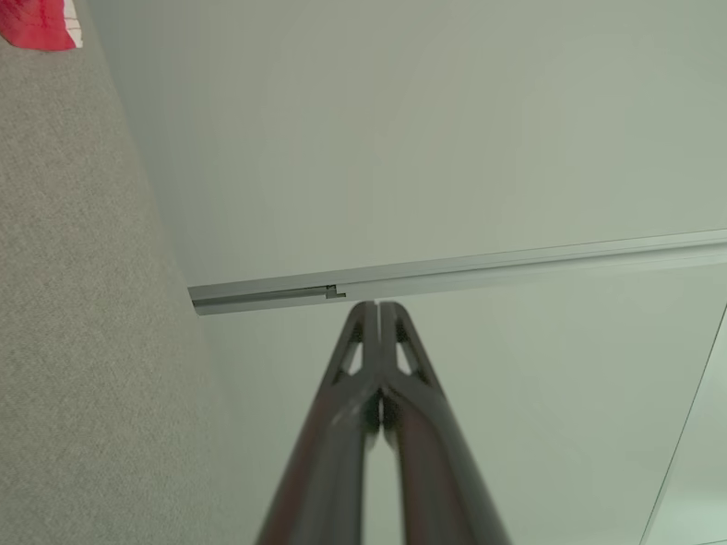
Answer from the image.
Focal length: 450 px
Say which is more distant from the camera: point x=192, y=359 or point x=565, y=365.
point x=565, y=365
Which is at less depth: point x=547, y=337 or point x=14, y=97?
point x=14, y=97
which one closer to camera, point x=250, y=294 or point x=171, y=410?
point x=171, y=410
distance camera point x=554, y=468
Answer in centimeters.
107.7
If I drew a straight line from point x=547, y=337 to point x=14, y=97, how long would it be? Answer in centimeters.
86.0
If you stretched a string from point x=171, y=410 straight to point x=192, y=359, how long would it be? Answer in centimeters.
7.4
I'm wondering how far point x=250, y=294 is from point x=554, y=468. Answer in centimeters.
84.9
